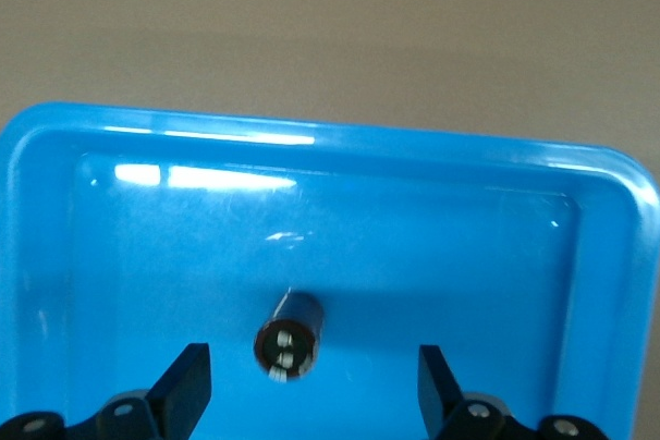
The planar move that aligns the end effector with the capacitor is 14 millimetres to the left and 2 millimetres up.
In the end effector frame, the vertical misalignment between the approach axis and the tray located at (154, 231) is 46 millimetres up.
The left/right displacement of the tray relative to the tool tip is 95 millimetres to the left.
